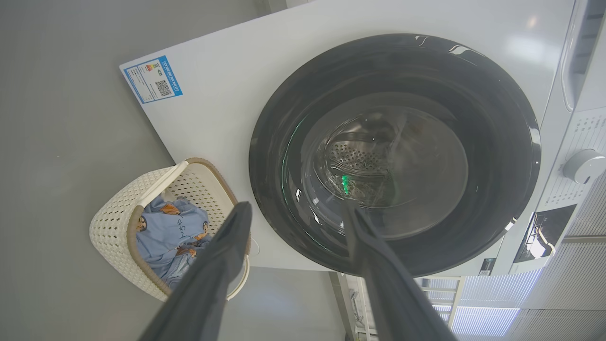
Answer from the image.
nearest pick (pixel (317,219), pixel (49,217)) = pixel (49,217)
pixel (100,104) range from camera (centimeters) = 40
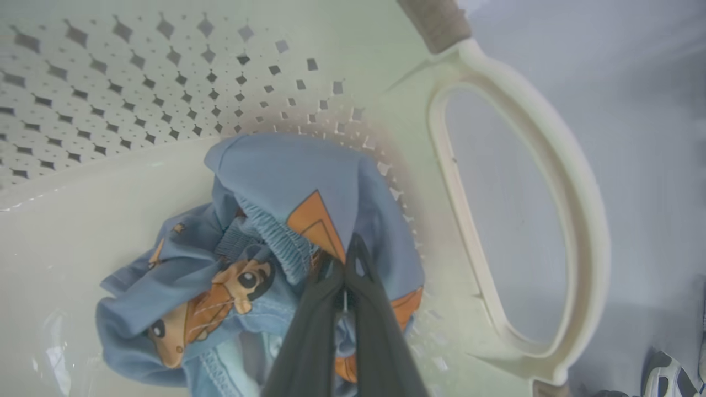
pixel (477,118) range from camera (centimeters) = 30
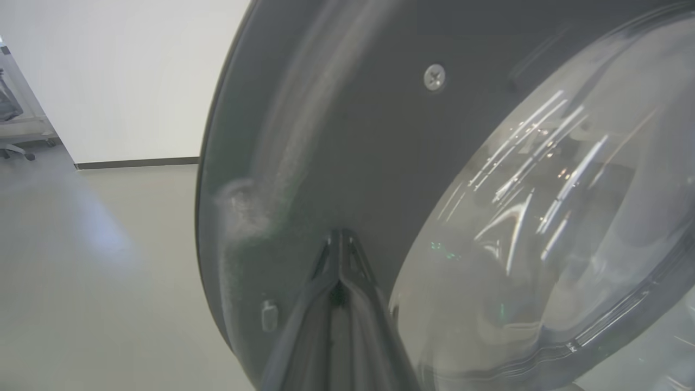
pixel (208,73) range from camera (centimeters) = 116
